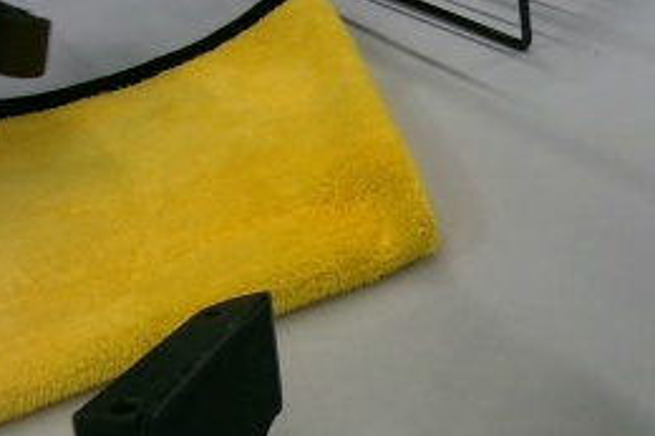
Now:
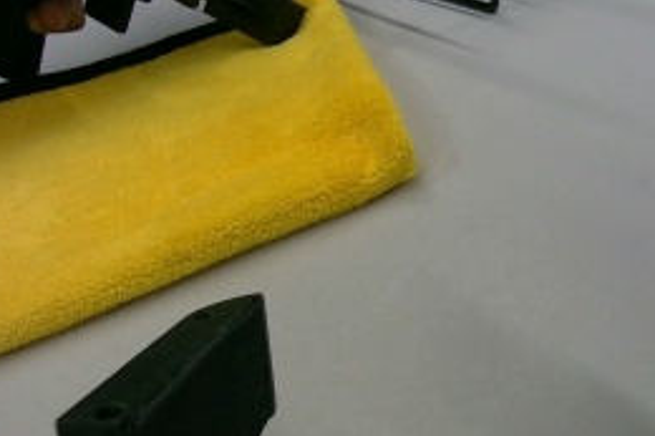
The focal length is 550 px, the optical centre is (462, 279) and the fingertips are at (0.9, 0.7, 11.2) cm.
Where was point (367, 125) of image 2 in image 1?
[383, 192]
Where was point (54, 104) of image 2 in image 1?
[23, 131]
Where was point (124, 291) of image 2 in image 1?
[97, 375]
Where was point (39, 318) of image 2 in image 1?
out of view
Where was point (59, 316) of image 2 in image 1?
[19, 403]
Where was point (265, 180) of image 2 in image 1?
[264, 251]
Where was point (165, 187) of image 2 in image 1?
[148, 248]
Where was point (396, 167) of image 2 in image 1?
[415, 244]
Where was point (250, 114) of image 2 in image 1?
[247, 163]
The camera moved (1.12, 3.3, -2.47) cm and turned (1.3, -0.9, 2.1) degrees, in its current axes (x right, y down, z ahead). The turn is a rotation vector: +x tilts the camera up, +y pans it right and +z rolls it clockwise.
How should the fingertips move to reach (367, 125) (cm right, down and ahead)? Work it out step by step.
Match in image 1: (383, 192)
Lens distortion: small
With the camera's turn undone = (383, 192) rotated by (-1.3, 0.9, -2.1) degrees = (389, 208)
Shift in y = 208 - 125 = 83 px
Pixels from centre = 208 - 279 = -71 px
Depth = (focal length * move down - pixels from centre * move ahead) / shift = (550 * 3.3 - (-71) * (-2.47)) / 83 = (1815 - 175.37) / 83 = 1639.63 / 83 = 19.8 cm
Right of the camera = (x - centre x) * depth / focal length = (367 - 462) * 19.8 / 550 = -3.4 cm
Down from the camera = (y - centre y) * depth / focal length = (125 - 279) * 19.8 / 550 = -5.5 cm
Offset = (right, down, depth) - fingertips = (-3.4, -5.5, 19.8) - (0.9, 0.7, 11.2) = (-4.3, -6.2, 8.6) cm
Between the fingers? no
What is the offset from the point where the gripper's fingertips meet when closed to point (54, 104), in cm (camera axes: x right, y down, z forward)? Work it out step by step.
Match in image 1: (23, 131)
Lens distortion: small
With the camera's turn undone = (23, 131) rotated by (-1.3, 0.9, -2.1) degrees = (35, 162)
Shift in y = 162 - 104 = 58 px
Pixels from centre = 162 - 279 = -117 px
Depth = (focal length * move down - pixels from centre * move ahead) / shift = (550 * 3.3 - (-117) * (-2.47)) / 58 = (1815 - 288.99) / 58 = 1526.01 / 58 = 26.3 cm
Right of the camera ~ -19.8 cm
Down from the camera ~ -8.5 cm
Offset = (right, down, depth) - fingertips = (-19.8, -8.5, 26.3) - (0.9, 0.7, 11.2) = (-20.7, -9.2, 15.1) cm
Between the fingers? no
